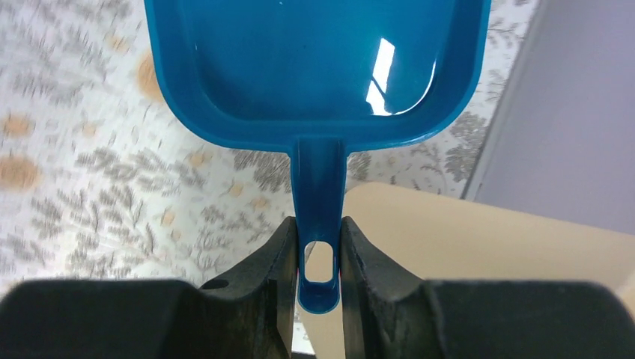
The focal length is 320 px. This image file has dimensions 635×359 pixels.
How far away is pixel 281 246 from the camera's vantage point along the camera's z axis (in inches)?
4.05

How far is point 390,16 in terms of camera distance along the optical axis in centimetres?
12.0

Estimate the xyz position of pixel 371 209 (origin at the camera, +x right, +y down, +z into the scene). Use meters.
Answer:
(0.049, 0.025, 0.318)

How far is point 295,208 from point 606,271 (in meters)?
0.143

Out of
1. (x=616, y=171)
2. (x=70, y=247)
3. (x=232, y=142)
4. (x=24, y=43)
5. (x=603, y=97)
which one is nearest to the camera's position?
(x=232, y=142)

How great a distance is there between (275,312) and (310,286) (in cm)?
5.8

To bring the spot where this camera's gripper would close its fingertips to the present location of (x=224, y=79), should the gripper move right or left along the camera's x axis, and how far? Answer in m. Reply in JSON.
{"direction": "left", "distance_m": 0.037}

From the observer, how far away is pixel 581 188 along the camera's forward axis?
36.2 centimetres

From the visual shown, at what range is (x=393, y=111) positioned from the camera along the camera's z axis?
13.1 cm

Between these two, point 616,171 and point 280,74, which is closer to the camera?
point 280,74

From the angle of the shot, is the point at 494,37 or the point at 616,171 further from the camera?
the point at 494,37

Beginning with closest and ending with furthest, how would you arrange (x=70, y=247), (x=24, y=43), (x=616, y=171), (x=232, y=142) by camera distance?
(x=232, y=142) → (x=24, y=43) → (x=70, y=247) → (x=616, y=171)

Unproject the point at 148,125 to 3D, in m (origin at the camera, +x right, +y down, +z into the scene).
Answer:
(-0.154, -0.052, 0.289)

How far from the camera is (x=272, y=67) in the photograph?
12.5 centimetres

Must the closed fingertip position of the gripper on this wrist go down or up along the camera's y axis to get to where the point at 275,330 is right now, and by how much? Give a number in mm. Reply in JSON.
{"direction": "down", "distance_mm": 19}

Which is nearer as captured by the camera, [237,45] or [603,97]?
[237,45]

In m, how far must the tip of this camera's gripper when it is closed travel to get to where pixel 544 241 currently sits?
0.122

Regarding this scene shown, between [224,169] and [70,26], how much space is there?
167 millimetres

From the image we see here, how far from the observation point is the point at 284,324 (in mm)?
100

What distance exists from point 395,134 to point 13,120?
305mm

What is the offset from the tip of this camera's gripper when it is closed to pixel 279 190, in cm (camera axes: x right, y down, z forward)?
(-4.2, -1.1, 19.2)

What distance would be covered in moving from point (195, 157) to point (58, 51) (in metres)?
0.133

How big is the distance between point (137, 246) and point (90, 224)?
0.141 feet

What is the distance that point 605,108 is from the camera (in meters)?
0.365

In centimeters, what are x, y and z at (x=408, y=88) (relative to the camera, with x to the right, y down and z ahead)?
(3.5, -3.8, 12.8)

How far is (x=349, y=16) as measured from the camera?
121 millimetres

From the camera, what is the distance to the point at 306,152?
0.390 ft
